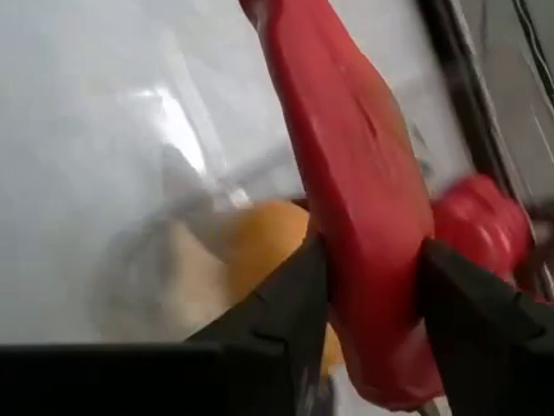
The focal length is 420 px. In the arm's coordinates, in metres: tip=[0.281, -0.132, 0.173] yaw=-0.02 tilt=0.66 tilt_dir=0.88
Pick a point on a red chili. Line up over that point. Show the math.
Red chili: pixel (348, 197)
Going straight down, the gripper lands at: (373, 258)
Error right in the image ≈ -0.012 m
Error up in the image ≈ 0.015 m
Image right, in the arm's axes = (cos(yaw), sin(yaw)) = (cos(-0.02), sin(-0.02)) = (1.000, -0.020)
Image up, in the arm's axes = (-sin(yaw), cos(yaw)) = (0.020, 1.000)
Move = error right · image right + error up · image up = -0.012 · (1.000, -0.020) + 0.015 · (0.020, 1.000) = (-0.012, 0.015) m
New position = tip + move = (0.281, -0.132) + (-0.012, 0.015) = (0.269, -0.117) m
Distance to move = √((-0.012)² + 0.015²) = 0.019 m
Lined up already (within 0.02 m)? 0.019 < 0.02, so yes
